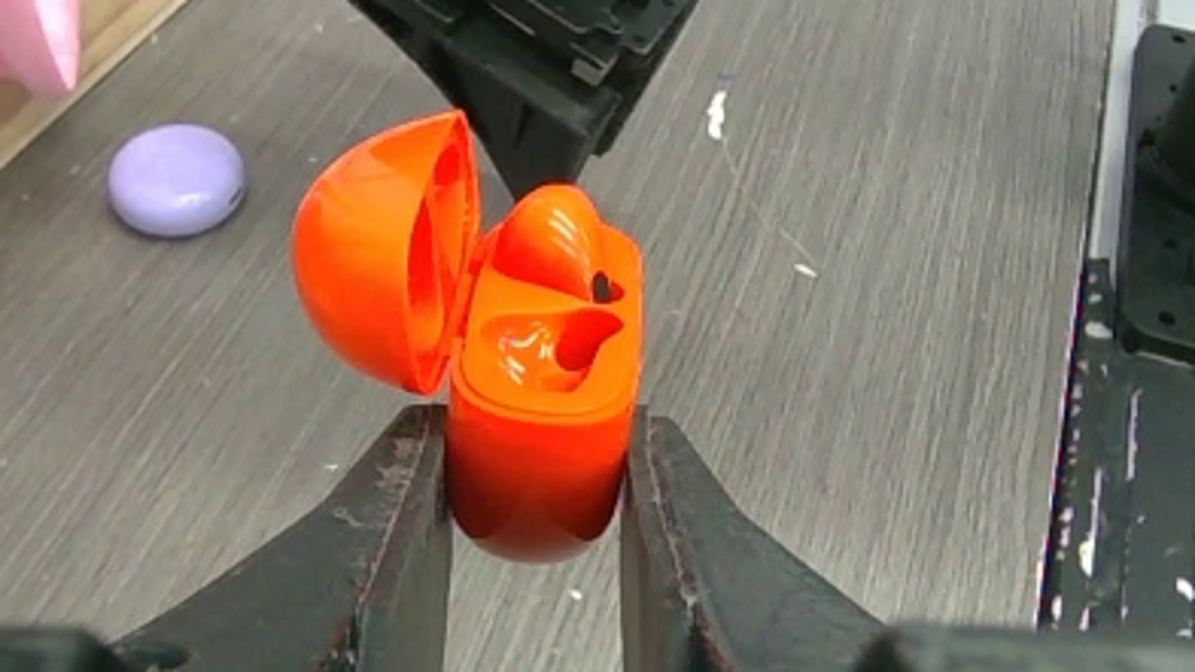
1. How much distance separates the camera from the glossy orange charging case at (524, 311)?
I'd estimate 0.137 meters.
2. What's the actual width across the lilac round disc at (171, 174)?
It's about 0.047 meters across.
3. For this image, determine the depth of the lilac round disc at (171, 174).
Looks like 0.430 meters.
